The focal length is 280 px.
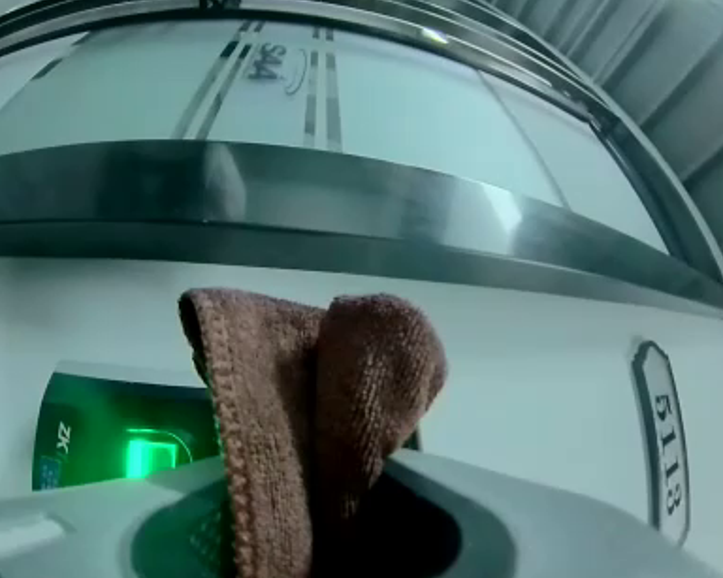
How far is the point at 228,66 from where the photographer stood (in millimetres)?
396

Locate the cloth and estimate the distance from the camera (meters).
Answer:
(309, 424), 0.075 meters

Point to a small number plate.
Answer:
[659, 443]

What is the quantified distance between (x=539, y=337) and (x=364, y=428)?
22.4 centimetres

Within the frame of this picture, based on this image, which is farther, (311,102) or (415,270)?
(311,102)

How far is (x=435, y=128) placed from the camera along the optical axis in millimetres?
442

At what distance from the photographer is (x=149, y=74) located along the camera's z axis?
1.132 ft

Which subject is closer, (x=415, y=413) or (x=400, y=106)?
(x=415, y=413)

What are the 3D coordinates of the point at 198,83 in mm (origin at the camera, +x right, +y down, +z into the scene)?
(-250, -332, 352)

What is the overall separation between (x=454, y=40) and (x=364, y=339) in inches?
40.41

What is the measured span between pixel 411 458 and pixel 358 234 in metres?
0.130

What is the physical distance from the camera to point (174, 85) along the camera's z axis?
0.339 metres

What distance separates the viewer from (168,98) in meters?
0.319

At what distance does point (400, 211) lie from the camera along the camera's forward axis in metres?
0.197

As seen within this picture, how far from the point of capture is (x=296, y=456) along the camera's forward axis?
6.7 centimetres

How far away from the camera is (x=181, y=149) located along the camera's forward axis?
168 millimetres

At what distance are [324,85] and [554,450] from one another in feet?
1.861

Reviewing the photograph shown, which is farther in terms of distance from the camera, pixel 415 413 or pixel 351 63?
pixel 351 63

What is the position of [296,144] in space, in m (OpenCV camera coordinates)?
(-0.078, -0.181, 0.326)
